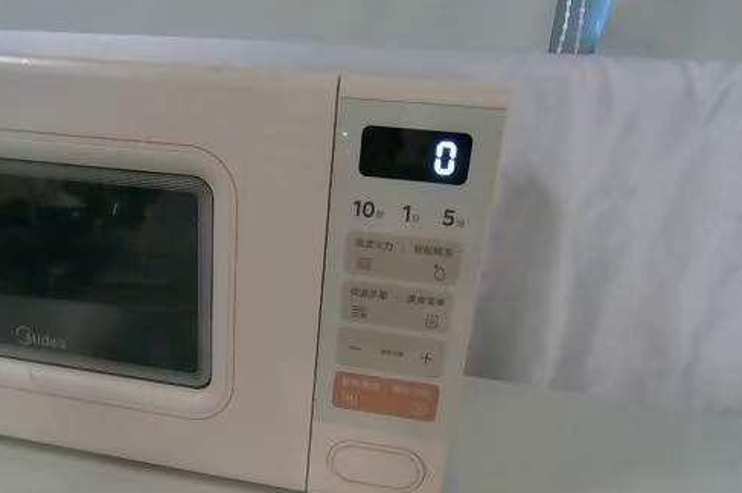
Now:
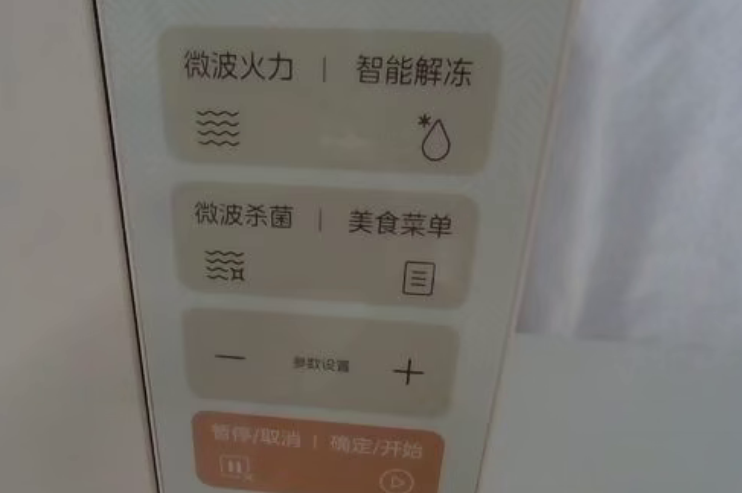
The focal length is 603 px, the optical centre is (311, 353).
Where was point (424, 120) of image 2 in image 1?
[435, 266]
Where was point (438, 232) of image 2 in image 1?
[439, 304]
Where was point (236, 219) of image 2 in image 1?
[366, 295]
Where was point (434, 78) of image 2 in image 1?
[440, 253]
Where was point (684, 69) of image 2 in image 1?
[618, 217]
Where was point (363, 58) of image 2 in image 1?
[416, 245]
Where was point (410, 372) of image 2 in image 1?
[427, 358]
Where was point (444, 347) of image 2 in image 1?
[440, 348]
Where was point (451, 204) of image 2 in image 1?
[444, 295]
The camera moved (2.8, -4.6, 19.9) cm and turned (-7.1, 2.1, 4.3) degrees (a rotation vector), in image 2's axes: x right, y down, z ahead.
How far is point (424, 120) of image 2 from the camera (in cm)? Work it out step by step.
Match in image 1: (435, 266)
Lens distortion: small
Corrected for the turn = (435, 266) rotated by (7.1, -2.1, -4.3) degrees = (405, 180)
Parallax in y = 180 - 120 = 60 px
Pixels from centre = 180 - 353 = -173 px
Depth = (focal length * move down - pixels from centre * move ahead) / parallax = (603 * (-4.6) - (-173) * 19.9) / 60 = (-2773.8 - (-3442.7)) / 60 = 668.9 / 60 = 11.1 cm
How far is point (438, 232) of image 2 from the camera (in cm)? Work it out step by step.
Match in image 1: (439, 304)
Lens distortion: small
Corrected for the turn = (439, 304) rotated by (7.1, -2.1, -4.3) degrees = (411, 219)
Parallax in x = 411 - 438 = -27 px
Pixels from centre = 411 - 311 = 100 px
Depth = (focal length * move right - pixels from centre * move ahead) / parallax = (603 * 2.8 - 100 * 19.9) / (-27) = (1688.4 - 1990) / (-27) = -301.6 / (-27) = 11.2 cm
